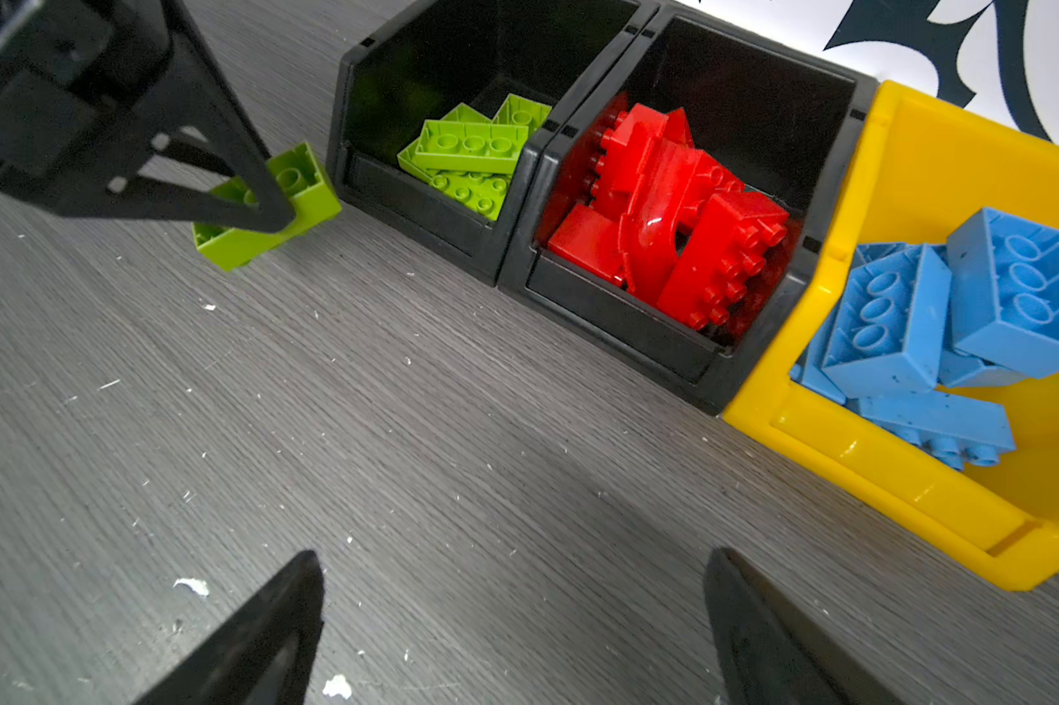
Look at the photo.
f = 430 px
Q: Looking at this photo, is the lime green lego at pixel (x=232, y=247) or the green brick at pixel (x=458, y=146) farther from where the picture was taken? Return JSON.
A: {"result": "green brick"}
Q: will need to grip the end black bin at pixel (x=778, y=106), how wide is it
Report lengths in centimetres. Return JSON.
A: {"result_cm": 11.7}
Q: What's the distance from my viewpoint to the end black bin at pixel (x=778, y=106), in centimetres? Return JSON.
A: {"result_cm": 24.6}
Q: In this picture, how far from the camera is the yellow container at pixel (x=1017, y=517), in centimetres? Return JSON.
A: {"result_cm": 15.5}
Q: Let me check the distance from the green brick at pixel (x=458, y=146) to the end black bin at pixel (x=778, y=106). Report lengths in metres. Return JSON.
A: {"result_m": 0.185}
